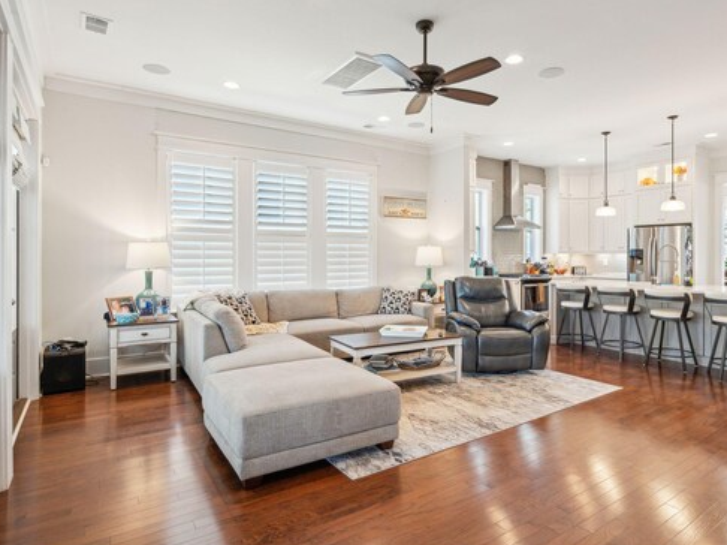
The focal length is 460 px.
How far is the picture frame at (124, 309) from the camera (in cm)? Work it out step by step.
Endpoints: (106, 314), (139, 314)
Real size ≈ 33.9 cm
Size in the image = 139 - 106 = 33 px
Distance = focal length · real size / size in the image = 460 · 33.9 / 33 = 472.5 cm
